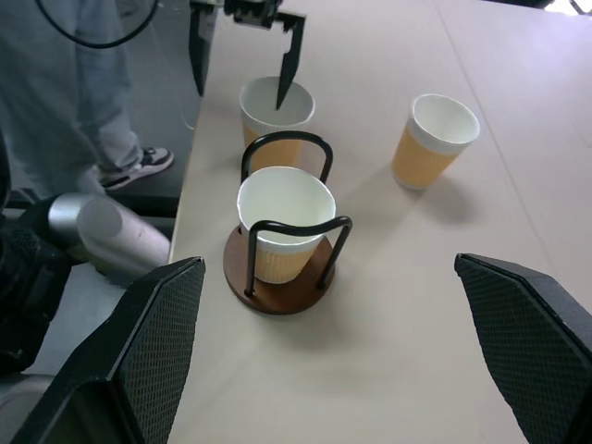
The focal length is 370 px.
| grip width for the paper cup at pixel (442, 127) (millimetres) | 60 |
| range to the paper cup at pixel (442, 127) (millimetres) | 409 |
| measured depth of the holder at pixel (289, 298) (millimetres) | 325 |
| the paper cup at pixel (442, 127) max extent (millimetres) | 102 |
